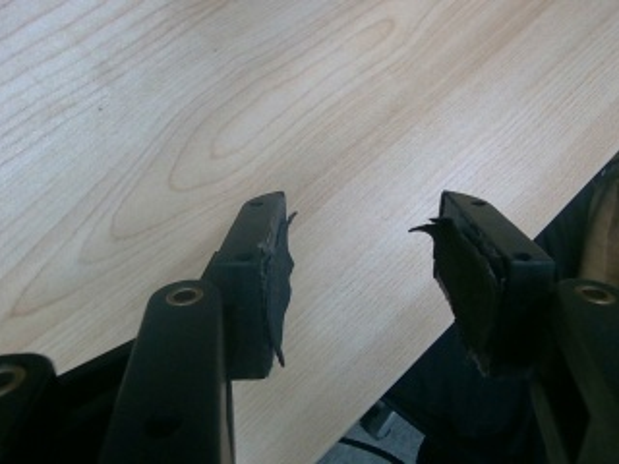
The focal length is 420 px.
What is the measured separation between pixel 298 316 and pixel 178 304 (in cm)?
11.3

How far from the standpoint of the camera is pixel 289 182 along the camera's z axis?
0.183m

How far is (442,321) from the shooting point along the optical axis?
7.72 inches

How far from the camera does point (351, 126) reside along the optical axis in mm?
188

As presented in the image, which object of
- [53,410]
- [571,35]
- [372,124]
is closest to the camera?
[53,410]

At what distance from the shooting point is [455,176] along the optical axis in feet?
0.648

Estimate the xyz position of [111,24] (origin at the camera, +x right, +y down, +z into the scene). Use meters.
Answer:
(-0.079, -0.083, 0.171)

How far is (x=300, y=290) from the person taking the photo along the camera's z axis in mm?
184

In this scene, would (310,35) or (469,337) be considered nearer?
(469,337)

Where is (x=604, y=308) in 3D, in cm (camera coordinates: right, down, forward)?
(4.9, 1.3, 6.7)

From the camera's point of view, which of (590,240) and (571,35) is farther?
(590,240)

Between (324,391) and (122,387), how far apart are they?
0.141 metres

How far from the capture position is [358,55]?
0.189 metres

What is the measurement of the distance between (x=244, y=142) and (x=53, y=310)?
0.100 m

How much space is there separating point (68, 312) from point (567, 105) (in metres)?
0.251

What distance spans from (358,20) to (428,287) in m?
0.127

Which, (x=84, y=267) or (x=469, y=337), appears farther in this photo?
(x=84, y=267)

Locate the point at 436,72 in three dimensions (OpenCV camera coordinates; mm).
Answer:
(60, -76, 196)

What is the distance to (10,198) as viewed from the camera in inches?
6.46

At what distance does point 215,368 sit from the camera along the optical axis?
0.061 metres

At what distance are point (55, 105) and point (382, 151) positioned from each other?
13.4 centimetres

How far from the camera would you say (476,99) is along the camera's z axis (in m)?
0.200

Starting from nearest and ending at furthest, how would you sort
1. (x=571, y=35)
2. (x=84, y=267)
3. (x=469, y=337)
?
(x=469, y=337) → (x=84, y=267) → (x=571, y=35)
